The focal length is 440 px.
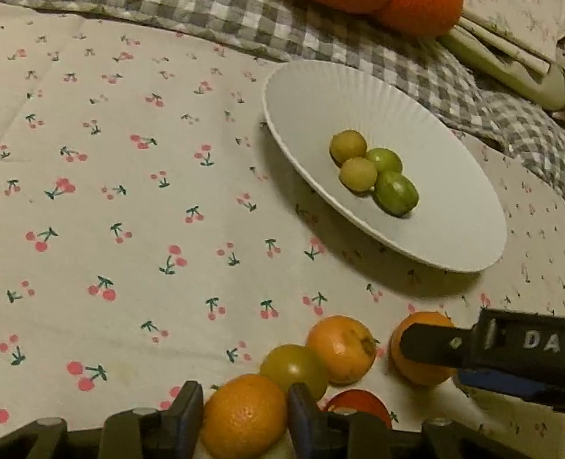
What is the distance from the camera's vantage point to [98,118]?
0.271m

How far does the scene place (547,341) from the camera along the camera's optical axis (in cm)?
12.9

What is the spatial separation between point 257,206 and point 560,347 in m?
0.190

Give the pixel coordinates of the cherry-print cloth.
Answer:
[18, 224]

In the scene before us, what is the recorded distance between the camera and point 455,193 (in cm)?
35.6

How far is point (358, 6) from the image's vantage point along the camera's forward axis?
0.402 m

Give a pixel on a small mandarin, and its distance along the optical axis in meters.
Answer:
[244,418], 0.143 meters

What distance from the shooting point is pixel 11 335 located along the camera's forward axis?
0.537ft

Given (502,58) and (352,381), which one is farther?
(502,58)

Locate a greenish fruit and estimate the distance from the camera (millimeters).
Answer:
(294,372), 187 millimeters

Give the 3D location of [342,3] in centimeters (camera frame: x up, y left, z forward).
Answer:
(23.0, -6.4, 39.8)

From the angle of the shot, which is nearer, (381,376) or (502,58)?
(381,376)

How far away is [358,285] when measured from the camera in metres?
0.267

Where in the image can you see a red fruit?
[360, 404]

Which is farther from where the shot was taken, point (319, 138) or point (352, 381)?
point (319, 138)

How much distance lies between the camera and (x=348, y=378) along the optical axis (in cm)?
20.5

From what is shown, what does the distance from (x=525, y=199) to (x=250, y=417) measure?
1.518 feet

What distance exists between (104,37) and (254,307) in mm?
278

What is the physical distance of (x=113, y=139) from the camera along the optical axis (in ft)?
0.866

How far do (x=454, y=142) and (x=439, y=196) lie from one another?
2.65 inches

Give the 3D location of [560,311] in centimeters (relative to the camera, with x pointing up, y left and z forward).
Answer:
(-7.2, -28.5, 37.2)
